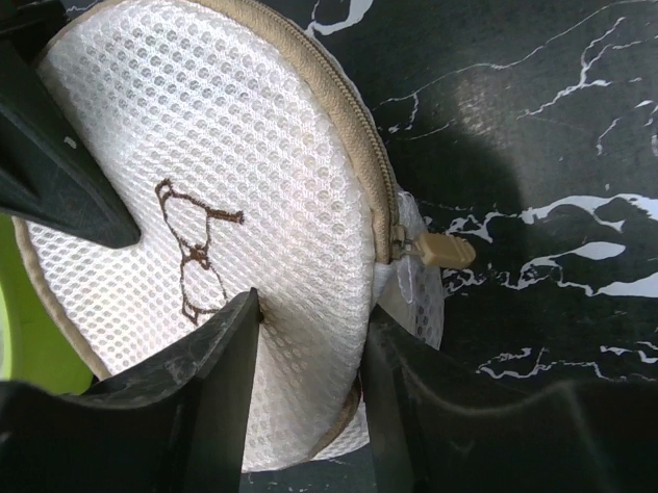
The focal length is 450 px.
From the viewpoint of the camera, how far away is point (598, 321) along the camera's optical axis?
0.169 metres

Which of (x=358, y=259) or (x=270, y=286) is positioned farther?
(x=270, y=286)

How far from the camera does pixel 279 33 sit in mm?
114

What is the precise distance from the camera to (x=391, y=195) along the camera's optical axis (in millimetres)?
118

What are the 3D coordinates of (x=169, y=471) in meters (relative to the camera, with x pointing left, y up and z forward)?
(0.022, -0.032, 0.062)

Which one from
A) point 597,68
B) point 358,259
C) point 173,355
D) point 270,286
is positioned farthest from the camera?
point 597,68

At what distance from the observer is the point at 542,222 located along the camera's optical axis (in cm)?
17.7

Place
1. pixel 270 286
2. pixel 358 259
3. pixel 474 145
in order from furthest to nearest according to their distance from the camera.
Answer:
pixel 474 145 > pixel 270 286 > pixel 358 259

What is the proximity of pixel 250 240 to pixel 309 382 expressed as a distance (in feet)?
0.152

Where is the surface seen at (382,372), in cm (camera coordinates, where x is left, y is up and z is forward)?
(-1.1, -2.7, 9.5)

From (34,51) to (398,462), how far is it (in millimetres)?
175

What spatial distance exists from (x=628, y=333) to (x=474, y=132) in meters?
0.095

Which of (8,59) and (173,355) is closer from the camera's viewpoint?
(173,355)

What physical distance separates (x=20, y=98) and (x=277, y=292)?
0.314ft

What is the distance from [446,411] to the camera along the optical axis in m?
0.057

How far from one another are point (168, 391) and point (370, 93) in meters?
0.176

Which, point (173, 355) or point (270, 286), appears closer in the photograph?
point (173, 355)

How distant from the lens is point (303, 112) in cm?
11.5

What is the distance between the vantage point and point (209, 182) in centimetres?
13.9

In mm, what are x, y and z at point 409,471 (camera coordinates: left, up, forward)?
(-12, -34, 68)

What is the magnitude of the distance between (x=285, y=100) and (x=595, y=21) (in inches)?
4.92

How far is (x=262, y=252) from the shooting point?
136 millimetres

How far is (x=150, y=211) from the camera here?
155 mm
